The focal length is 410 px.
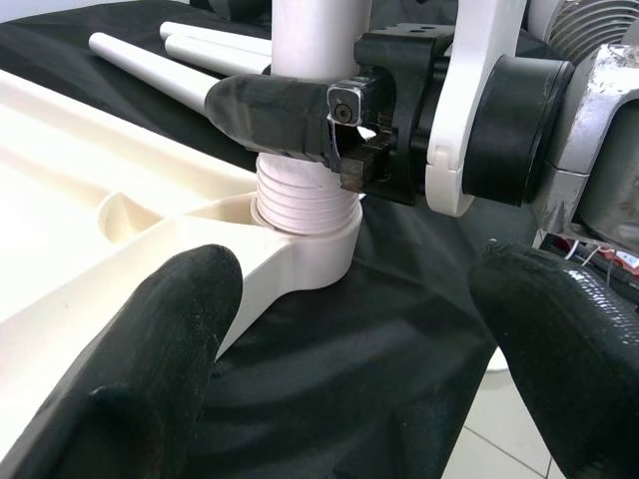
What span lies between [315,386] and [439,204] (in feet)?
0.278

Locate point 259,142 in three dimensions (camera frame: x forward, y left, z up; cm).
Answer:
(15.7, 2.6, 3.7)

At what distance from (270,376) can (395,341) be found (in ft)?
0.187

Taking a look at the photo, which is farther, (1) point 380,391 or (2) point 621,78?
(1) point 380,391

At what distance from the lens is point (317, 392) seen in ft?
0.512

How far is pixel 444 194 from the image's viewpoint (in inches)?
5.08

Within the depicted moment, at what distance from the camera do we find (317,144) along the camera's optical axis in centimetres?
14.0

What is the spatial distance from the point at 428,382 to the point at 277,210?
0.099 m

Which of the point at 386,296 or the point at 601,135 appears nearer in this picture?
the point at 601,135

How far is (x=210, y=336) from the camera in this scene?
0.254 ft

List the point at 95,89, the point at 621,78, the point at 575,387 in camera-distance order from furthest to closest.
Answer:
the point at 95,89 > the point at 621,78 > the point at 575,387

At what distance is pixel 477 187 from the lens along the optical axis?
126 mm

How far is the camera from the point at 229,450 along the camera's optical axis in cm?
13.5

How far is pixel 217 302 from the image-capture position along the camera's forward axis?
83 millimetres

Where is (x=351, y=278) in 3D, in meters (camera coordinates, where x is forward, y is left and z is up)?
(0.202, -0.013, -0.021)

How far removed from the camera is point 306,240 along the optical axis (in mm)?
183

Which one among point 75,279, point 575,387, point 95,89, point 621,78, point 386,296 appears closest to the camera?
point 575,387

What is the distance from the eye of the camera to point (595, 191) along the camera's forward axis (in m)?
0.107

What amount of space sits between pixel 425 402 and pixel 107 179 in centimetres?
19.4

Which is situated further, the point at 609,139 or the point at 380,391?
the point at 380,391

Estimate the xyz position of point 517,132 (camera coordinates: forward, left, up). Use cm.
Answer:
(11.1, -5.3, 2.9)

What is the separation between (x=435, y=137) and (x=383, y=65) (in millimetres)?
30
